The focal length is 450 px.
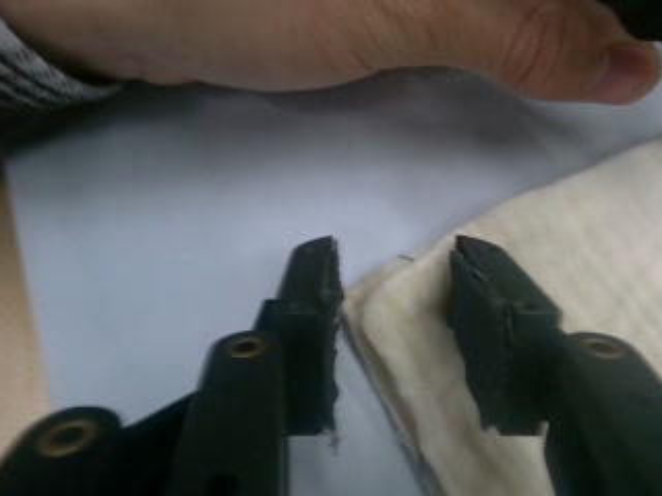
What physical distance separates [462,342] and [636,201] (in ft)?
0.250

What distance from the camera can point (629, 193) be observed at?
4.87 inches

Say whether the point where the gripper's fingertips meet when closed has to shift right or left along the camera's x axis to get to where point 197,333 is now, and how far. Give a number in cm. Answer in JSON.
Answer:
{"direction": "left", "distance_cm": 4.9}

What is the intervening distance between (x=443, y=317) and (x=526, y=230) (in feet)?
0.099

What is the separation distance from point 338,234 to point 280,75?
4.6 centimetres

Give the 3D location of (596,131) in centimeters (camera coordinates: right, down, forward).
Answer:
(8.4, -3.7, 13.7)

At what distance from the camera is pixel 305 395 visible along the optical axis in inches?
2.98

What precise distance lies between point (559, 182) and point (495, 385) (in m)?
0.079

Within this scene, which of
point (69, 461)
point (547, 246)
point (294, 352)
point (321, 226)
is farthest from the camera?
point (321, 226)

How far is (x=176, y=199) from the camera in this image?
0.136 m

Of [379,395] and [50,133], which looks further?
[50,133]

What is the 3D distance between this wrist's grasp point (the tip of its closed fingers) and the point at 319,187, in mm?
38

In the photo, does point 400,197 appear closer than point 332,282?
No

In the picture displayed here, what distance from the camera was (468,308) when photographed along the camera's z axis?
0.085 metres

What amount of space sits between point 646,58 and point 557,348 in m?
0.079

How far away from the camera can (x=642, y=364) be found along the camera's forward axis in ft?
0.202

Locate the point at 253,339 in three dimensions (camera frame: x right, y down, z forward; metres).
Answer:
(-0.012, 0.014, 0.071)

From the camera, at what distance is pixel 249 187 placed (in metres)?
0.137

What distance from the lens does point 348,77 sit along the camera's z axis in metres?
0.122

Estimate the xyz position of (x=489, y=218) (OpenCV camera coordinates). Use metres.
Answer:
(0.040, -0.008, 0.112)

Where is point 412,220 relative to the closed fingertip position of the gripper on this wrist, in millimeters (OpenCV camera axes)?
(9, -14, 17)

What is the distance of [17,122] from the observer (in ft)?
0.478

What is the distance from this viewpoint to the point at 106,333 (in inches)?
4.68

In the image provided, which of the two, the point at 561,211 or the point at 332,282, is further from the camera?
the point at 561,211

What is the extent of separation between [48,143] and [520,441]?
15.9 centimetres

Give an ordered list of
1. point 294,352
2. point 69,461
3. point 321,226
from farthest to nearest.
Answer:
point 321,226, point 294,352, point 69,461

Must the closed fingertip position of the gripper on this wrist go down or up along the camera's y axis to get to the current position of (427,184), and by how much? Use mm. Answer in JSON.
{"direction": "up", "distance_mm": 25}
